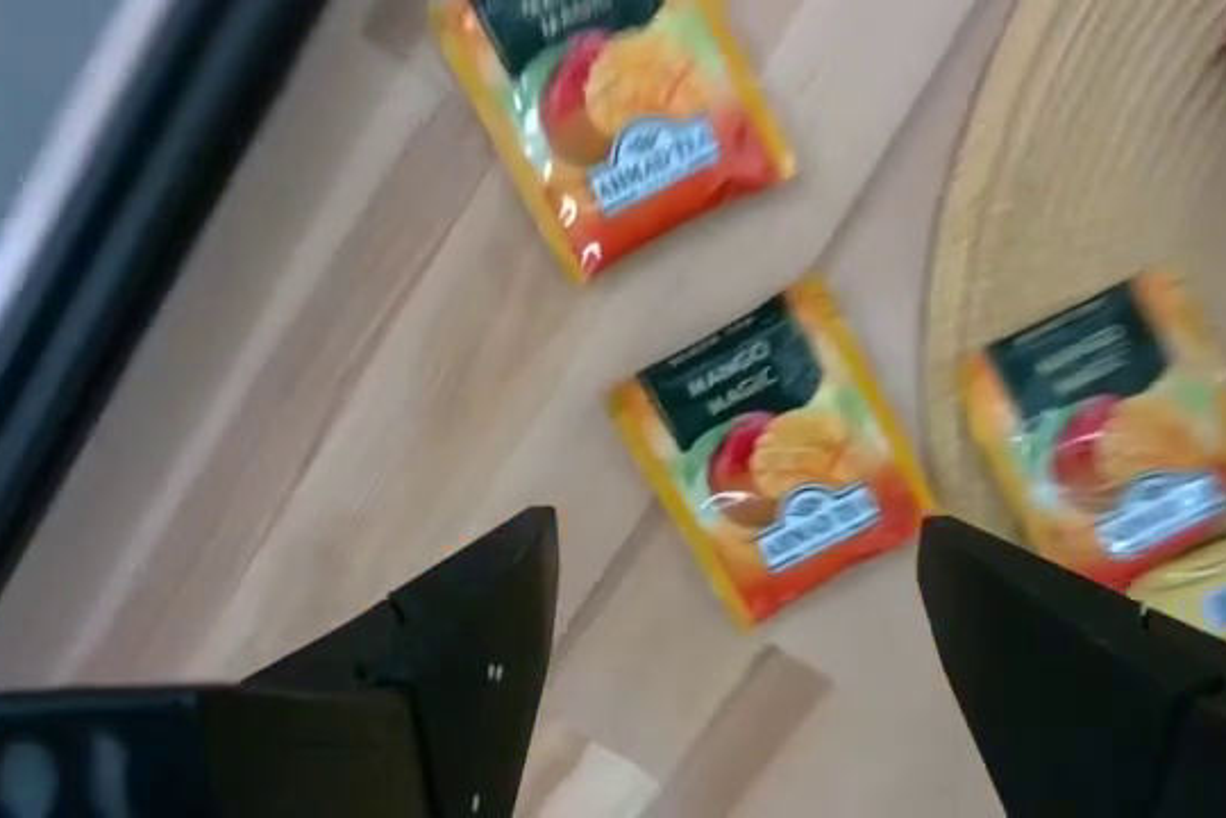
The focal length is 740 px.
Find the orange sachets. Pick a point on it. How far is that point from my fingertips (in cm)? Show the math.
Where the fingertips would meet: at (750, 544), depth: about 11.0 cm
Orange sachets: at (770, 444), depth: about 19.3 cm
Ahead = object depth - fingertip depth = 19.3 - 11.0 = 8.3 cm
Right of the fingertips: about 1.3 cm
Down from the fingertips: about -1.2 cm
Straight-line distance = sqrt(ahead^2 + right^2 + down^2) = sqrt(8.3^2 + 1.3^2 + (-1.2)^2) = 8.5 cm
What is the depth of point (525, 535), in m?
0.093
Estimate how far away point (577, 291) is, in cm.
19.0
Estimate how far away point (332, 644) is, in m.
0.066
